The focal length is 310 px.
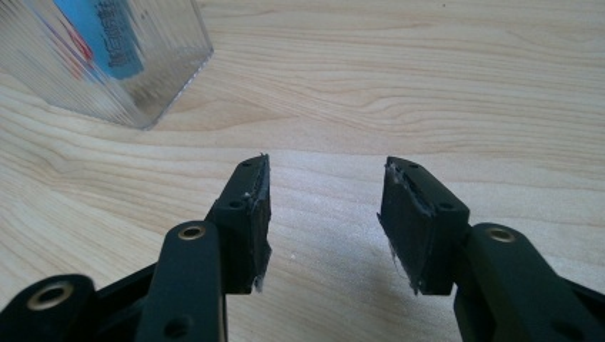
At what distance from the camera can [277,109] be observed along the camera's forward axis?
17.8 centimetres

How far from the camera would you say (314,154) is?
0.515 feet

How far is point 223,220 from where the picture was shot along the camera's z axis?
0.07 meters

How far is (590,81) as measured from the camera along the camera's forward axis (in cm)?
15.5

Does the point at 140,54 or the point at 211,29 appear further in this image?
the point at 211,29

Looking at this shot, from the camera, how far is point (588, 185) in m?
0.13

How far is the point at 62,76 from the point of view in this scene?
0.544 ft

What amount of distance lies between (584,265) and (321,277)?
96 mm

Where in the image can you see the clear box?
(107, 60)

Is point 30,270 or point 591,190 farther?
point 30,270

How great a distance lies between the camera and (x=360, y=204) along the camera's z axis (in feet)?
0.46

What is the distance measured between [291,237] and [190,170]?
6.8 centimetres

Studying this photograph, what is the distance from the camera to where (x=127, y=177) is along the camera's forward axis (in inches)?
6.64

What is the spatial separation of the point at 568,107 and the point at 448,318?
0.12 meters

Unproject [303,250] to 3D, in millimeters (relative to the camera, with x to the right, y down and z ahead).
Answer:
(1, 34, 132)

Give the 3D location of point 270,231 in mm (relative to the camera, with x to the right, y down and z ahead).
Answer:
(-14, 27, 139)

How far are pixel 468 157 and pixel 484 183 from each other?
1.4cm

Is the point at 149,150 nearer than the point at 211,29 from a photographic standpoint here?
Yes
